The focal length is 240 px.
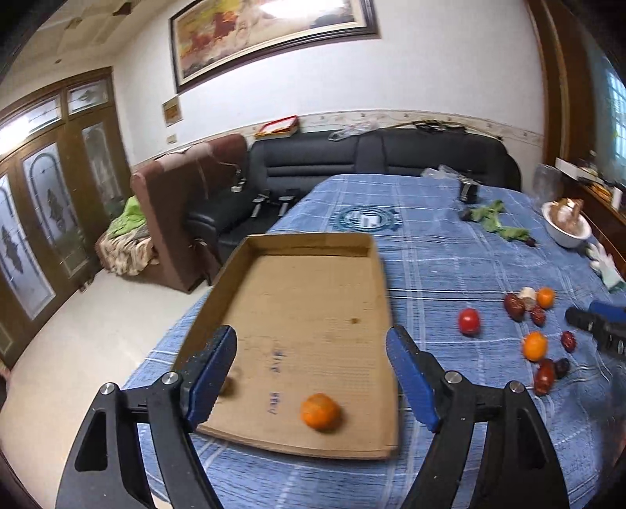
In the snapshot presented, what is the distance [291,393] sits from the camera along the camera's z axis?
207mm

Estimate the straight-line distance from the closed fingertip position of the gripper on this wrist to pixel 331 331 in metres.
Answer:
0.14

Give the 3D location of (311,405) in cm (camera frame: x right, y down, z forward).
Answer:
(-0.1, 11.6, 17.2)

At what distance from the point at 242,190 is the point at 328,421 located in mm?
1638

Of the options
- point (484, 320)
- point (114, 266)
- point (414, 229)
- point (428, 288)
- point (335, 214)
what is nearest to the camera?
point (484, 320)

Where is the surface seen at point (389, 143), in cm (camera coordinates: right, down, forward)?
(46.3, -70.9, 125.0)

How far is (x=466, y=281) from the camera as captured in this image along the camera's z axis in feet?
1.00

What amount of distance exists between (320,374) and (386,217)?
0.38 meters

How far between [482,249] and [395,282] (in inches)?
7.75

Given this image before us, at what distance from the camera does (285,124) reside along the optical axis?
150.5cm

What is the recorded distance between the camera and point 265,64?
1355mm

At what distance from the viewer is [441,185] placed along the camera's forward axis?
638 mm

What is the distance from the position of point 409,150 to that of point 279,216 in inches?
34.38

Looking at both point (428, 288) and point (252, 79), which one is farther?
point (252, 79)

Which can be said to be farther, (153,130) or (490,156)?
(153,130)

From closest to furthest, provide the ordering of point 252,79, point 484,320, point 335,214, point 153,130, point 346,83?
point 484,320
point 335,214
point 346,83
point 252,79
point 153,130

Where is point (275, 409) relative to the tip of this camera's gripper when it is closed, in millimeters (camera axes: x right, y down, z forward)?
(-34, 102, 63)

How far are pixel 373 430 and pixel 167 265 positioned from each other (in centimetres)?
164.6

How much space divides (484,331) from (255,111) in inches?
79.58

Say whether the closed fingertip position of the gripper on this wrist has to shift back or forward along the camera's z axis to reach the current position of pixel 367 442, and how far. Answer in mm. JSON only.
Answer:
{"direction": "forward", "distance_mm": 28}

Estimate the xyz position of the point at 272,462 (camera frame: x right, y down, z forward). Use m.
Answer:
(-0.032, 0.163, 0.145)

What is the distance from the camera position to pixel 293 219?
0.52 m

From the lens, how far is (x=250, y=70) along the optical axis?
1.41 meters

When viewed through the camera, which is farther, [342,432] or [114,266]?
[114,266]

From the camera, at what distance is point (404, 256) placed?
374mm

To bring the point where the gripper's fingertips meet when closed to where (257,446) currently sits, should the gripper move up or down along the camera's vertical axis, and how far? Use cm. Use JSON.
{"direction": "down", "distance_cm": 10.0}

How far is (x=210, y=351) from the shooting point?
0.09 meters
